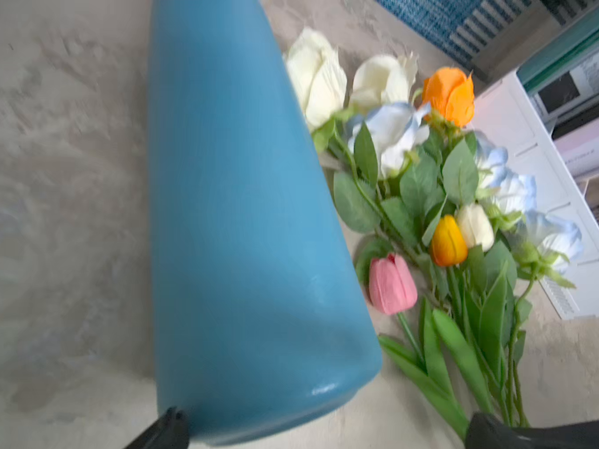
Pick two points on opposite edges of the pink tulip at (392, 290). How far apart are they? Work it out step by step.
Actual size: about 4.1 cm
Edges: (381, 258), (399, 311)
Apparent size = sqrt((399 - 381)^2 + (311 - 258)^2) = 56 px
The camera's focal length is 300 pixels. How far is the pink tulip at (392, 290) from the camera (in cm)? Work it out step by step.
Depth = focal length * actual size / apparent size = 300 * 4.1 / 56 = 22.0 cm
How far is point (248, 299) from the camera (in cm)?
10.2
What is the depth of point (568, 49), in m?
0.308
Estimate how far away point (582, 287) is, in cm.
40.0
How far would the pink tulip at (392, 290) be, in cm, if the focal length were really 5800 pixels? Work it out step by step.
Depth = focal length * actual size / apparent size = 5800 * 4.1 / 56 = 424.6 cm
